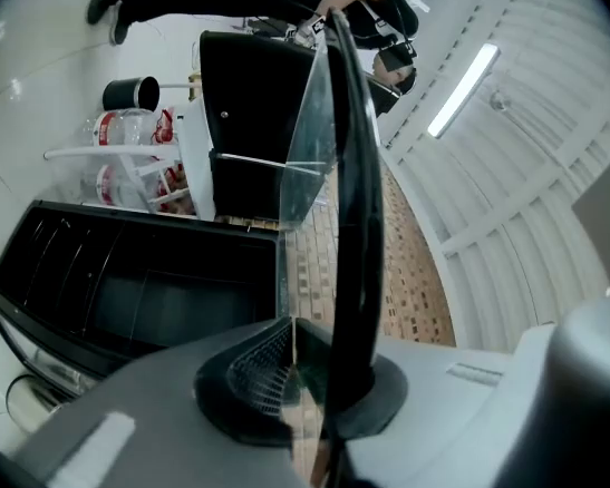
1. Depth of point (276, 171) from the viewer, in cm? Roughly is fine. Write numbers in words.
sixty-three centimetres
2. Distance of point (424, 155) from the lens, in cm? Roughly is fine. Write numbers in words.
one hundred ninety-one centimetres
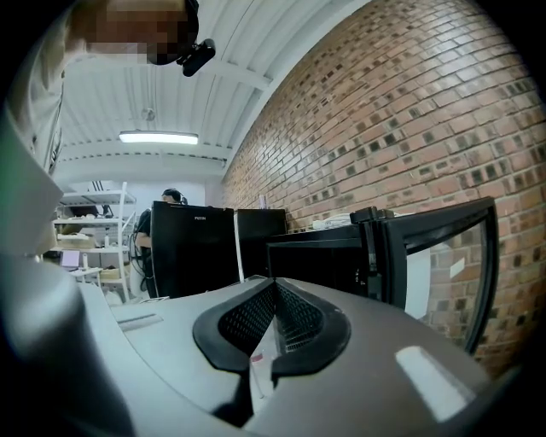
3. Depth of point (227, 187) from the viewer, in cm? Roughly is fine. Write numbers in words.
two hundred forty-nine centimetres
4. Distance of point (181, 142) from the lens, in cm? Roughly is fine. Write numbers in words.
one hundred fifty-two centimetres
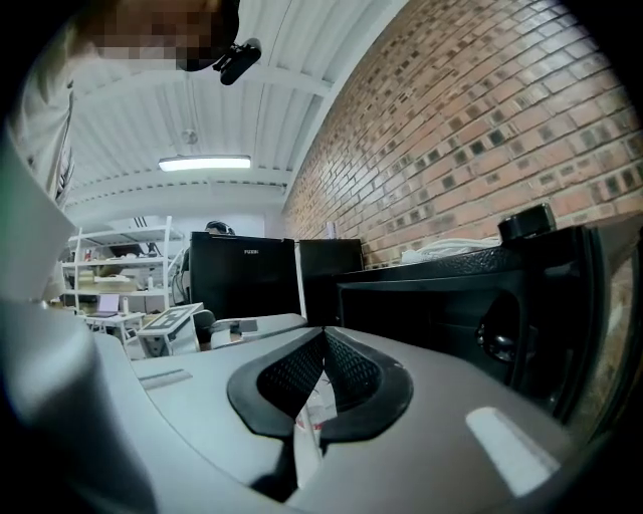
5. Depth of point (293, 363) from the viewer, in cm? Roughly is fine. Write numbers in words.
seven centimetres
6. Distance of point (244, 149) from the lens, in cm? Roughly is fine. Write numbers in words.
one hundred eighty-five centimetres
